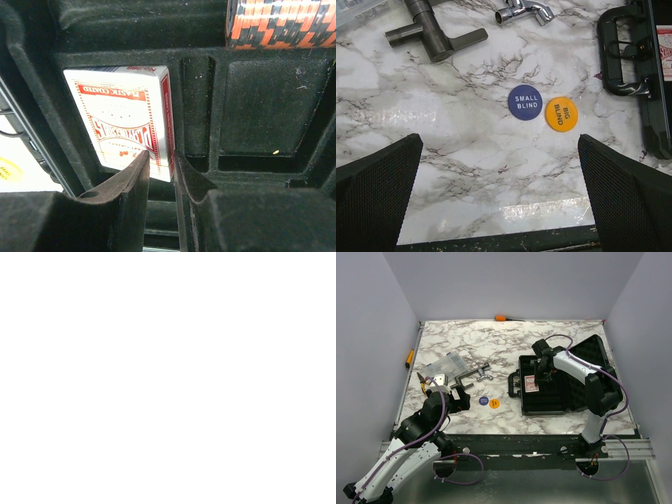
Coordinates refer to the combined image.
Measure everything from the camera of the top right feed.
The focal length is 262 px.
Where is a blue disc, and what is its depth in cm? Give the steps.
Position in the image: (525, 102)
Endpoints: (525, 84), (525, 120)
Apparent size = 120 - 84 = 36 px
Real size ≈ 4.8 cm
Distance = focal length * real size / apparent size = 262 * 4.8 / 36 = 34.9 cm
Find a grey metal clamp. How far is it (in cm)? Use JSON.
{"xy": [431, 33], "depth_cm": 30.4}
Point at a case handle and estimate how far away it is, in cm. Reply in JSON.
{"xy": [622, 50], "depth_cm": 40.7}
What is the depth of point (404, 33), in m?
0.298
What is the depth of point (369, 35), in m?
0.309
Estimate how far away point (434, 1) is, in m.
0.330
